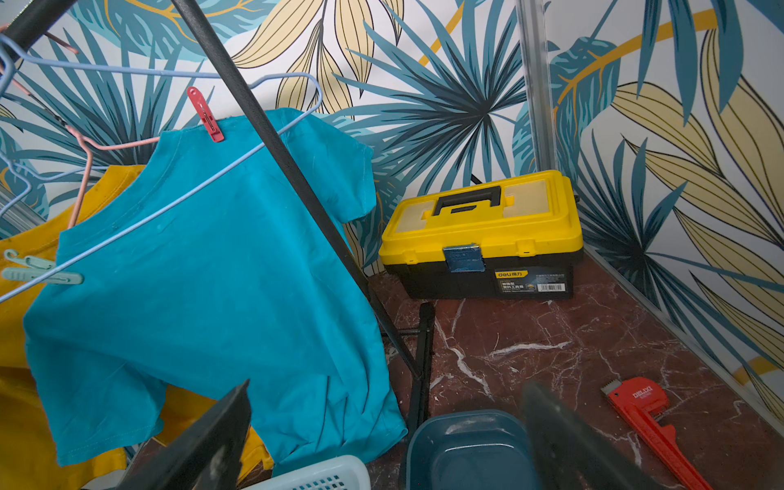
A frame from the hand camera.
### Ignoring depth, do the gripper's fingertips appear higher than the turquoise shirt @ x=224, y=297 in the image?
No.

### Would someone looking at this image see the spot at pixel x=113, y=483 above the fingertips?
No.

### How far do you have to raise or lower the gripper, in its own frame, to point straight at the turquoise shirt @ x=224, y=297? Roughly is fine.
Move 150 mm down.

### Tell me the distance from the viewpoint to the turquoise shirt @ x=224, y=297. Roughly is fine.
Depth: 387 mm.

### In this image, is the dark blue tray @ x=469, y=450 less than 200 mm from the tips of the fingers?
No

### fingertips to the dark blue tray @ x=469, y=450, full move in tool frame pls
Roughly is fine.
Move the gripper 120 mm right, 339 mm down and 167 mm forward.

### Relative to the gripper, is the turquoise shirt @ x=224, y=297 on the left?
Yes

